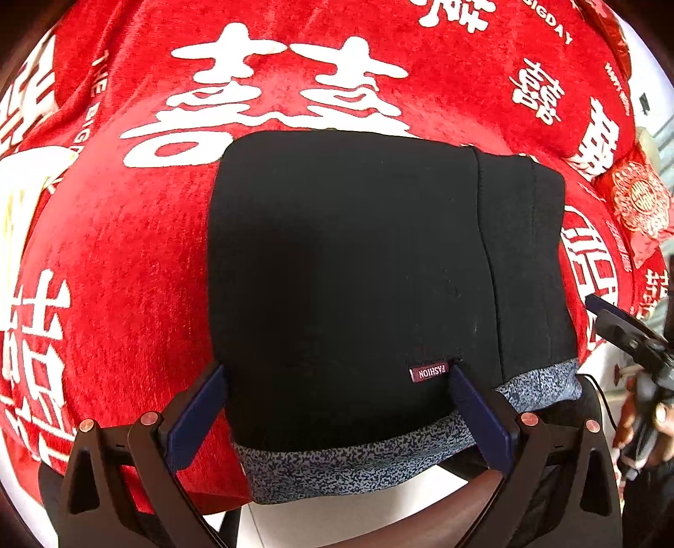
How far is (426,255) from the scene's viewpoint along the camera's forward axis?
11.6 centimetres

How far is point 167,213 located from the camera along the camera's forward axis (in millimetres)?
154

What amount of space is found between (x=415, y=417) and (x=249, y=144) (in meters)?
0.172

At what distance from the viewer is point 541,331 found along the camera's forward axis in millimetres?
117

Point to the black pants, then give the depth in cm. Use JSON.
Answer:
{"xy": [350, 270], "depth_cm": 11.3}

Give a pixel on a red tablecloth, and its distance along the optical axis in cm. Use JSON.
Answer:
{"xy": [127, 253], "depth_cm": 13.7}

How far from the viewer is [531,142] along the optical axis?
0.445 m

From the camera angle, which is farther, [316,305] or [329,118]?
[329,118]

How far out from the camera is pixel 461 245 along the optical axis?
0.390 ft

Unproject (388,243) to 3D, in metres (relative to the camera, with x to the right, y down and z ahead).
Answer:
(0.023, -0.020, 0.116)

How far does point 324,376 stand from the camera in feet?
0.332

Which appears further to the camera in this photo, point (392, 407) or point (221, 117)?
point (221, 117)

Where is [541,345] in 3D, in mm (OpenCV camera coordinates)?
(118, 34, 115)

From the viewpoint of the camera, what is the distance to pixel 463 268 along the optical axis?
0.117 m

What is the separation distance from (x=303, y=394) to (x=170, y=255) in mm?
124

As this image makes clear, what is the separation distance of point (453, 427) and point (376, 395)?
0.131 feet

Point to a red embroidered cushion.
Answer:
[640,202]

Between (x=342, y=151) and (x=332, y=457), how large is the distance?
0.495 ft

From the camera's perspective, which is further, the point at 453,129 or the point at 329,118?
the point at 453,129

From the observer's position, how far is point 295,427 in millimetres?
95
